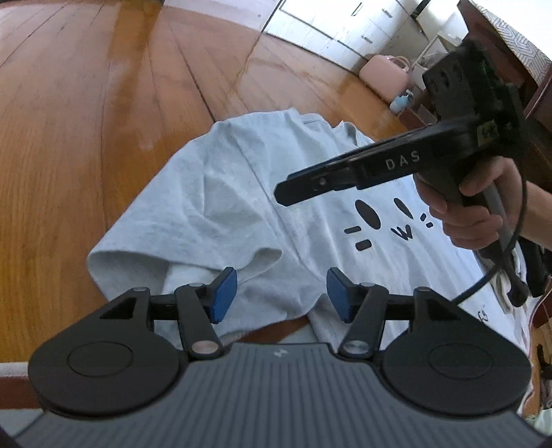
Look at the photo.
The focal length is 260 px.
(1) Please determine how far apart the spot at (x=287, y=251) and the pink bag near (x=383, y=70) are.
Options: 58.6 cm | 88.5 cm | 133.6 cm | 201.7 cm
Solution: 133.6 cm
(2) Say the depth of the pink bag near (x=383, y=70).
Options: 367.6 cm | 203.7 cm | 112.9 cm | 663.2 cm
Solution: 112.9 cm
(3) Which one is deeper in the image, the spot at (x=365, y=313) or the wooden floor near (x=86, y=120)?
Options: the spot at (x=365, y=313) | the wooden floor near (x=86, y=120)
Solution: the wooden floor near (x=86, y=120)
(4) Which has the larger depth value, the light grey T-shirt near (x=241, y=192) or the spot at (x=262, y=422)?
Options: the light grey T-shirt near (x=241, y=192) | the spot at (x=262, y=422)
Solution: the light grey T-shirt near (x=241, y=192)
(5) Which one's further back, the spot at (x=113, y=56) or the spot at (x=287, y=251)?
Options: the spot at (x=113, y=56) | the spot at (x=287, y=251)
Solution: the spot at (x=113, y=56)
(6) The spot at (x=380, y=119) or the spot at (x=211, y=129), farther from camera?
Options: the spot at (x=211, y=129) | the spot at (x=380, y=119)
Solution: the spot at (x=380, y=119)
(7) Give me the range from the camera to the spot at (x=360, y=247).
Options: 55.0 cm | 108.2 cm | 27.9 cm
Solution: 27.9 cm
